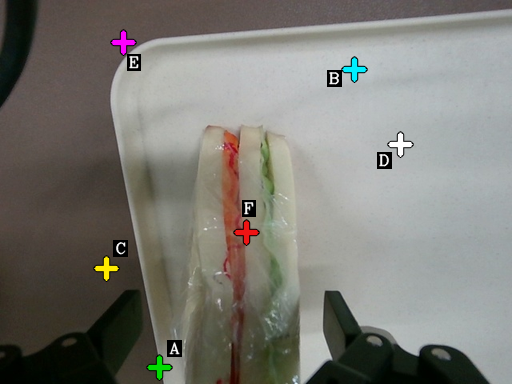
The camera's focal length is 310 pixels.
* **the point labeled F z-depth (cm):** 15
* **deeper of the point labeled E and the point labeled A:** point labeled A
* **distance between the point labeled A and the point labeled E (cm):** 23
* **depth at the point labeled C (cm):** 21
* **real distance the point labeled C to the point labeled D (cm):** 21
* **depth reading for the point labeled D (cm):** 18
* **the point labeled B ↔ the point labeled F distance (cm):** 11
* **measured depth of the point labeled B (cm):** 17
